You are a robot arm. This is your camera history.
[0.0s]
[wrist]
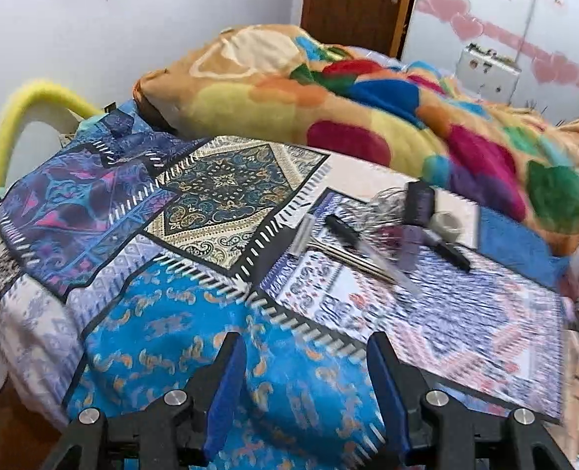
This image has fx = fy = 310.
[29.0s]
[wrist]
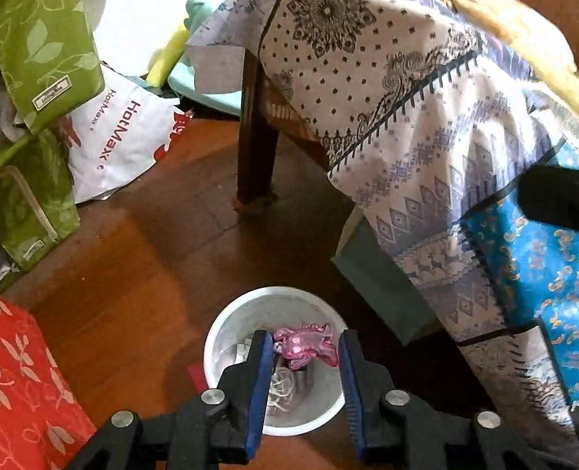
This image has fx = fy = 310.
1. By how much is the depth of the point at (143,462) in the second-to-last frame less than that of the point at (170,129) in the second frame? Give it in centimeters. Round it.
64 cm
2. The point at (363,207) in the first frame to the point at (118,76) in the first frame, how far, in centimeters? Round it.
~128 cm
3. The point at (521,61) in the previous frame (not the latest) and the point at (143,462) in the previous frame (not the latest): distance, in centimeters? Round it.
~236 cm
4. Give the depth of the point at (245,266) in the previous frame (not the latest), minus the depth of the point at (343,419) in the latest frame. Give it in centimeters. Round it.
-19 cm
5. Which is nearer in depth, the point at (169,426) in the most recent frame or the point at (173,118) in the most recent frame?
the point at (169,426) in the most recent frame
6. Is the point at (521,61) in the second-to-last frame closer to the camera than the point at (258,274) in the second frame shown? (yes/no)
no
